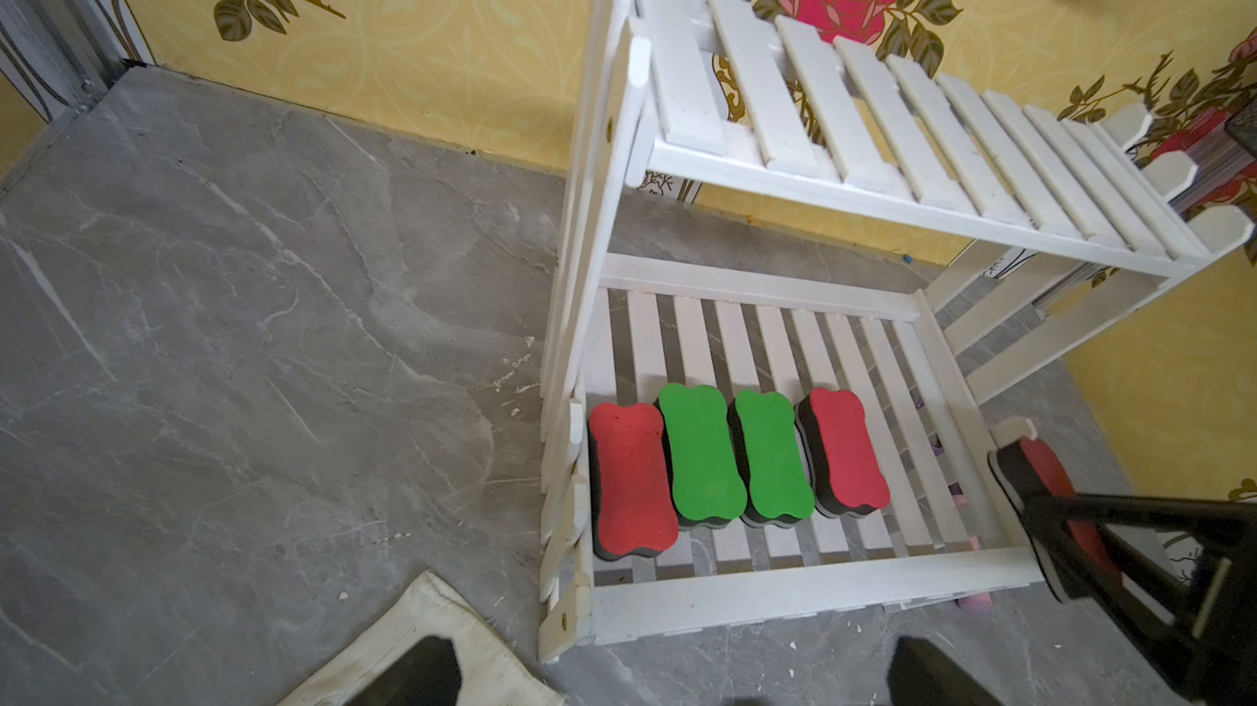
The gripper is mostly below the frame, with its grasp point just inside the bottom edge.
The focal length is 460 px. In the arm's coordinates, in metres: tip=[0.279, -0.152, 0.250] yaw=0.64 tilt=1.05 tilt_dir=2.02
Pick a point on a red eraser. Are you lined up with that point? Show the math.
Red eraser: at (629, 488)
Spot straight below the gripper: (552, 690)
Error right in the picture ≈ 0.012 m
Error up in the picture ≈ 0.073 m
Picture right, in the arm's axes = (cos(yaw), sin(yaw)) = (cos(0.64), sin(0.64)) = (0.802, 0.597)
Picture up, in the arm's axes = (-sin(yaw), cos(yaw)) = (-0.597, 0.802)
Move = error right × picture right + error up × picture up = 0.012 × (0.802, 0.597) + 0.073 × (-0.597, 0.802) = (-0.034, 0.066) m
Target = tip + move = (0.279, -0.152) + (-0.034, 0.066) = (0.245, -0.086) m
Length of the move = √((-0.034)² + 0.066²) = 0.074 m
Lined up (within 0.02 m)? 0.074 ≥ 0.02, so no
